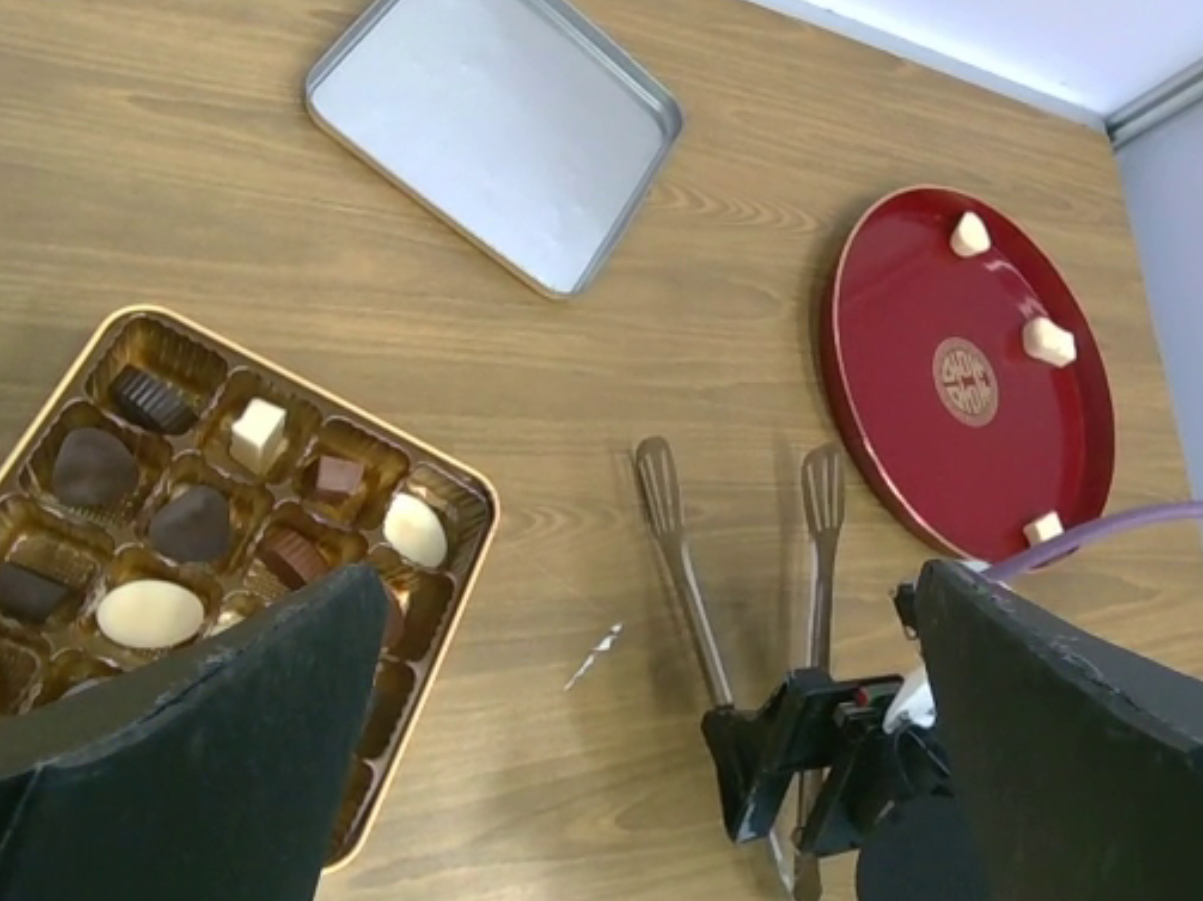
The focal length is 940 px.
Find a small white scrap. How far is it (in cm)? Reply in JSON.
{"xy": [1048, 345], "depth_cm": 74.5}
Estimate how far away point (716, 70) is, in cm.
65.6
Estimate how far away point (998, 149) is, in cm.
81.5
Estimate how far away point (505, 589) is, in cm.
48.2
